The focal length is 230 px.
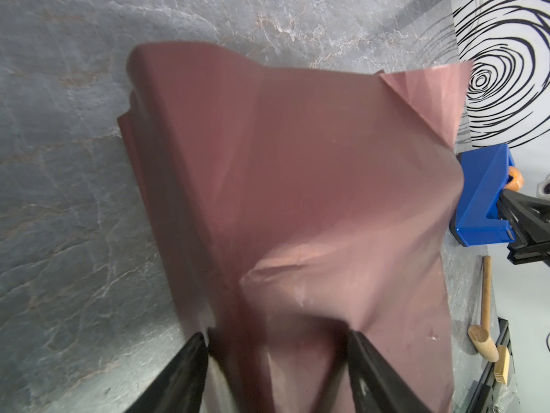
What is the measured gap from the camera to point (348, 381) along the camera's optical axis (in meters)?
0.093

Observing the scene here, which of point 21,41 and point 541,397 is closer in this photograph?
point 21,41

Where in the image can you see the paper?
[307,179]

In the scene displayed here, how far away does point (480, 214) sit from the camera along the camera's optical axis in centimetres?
35.5

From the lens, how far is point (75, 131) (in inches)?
4.32

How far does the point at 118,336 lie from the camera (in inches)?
4.37

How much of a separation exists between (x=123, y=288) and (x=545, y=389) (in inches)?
33.20

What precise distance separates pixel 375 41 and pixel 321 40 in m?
0.107

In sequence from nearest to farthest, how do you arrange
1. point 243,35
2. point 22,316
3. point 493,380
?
point 22,316 < point 243,35 < point 493,380

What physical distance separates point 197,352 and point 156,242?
6.3 cm

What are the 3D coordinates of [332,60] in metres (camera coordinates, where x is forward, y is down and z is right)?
(0.229, -0.135, 0.057)

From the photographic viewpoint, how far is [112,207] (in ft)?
0.377

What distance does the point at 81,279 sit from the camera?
10.6cm

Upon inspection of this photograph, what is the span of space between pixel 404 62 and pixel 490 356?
0.463 metres

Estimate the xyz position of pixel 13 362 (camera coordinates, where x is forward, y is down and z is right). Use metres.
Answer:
(0.091, 0.058, -0.103)

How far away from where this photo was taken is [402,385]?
64 millimetres

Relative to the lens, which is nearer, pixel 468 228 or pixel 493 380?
pixel 468 228

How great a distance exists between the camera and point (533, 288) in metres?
0.487
